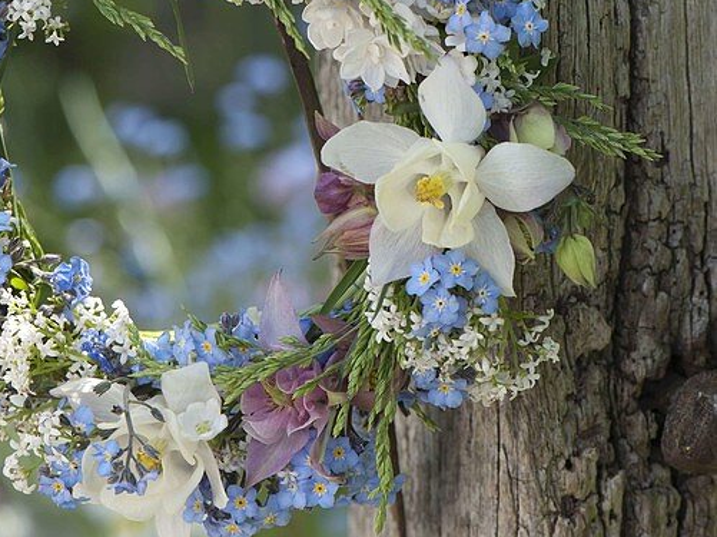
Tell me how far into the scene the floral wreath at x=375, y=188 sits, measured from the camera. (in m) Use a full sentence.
The estimated depth of the floral wreath at x=375, y=188 from the camera is 0.574 m.
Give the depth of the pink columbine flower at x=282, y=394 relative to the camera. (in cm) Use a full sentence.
Relative to the camera, the pink columbine flower at x=282, y=394 sits at a depth of 59.3 cm.
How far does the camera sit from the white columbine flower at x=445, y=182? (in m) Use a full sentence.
The white columbine flower at x=445, y=182 lies at roughly 0.569 m from the camera.
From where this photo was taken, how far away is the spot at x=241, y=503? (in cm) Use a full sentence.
Measured from the camera, the spot at x=241, y=503 is 60.4 cm away.
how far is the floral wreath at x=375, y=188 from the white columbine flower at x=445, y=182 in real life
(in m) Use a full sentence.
Measured in 3D, the distance from the white columbine flower at x=445, y=182 to the floral wreath at x=375, y=188 is 0.016 m.
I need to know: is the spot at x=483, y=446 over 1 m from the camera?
No.
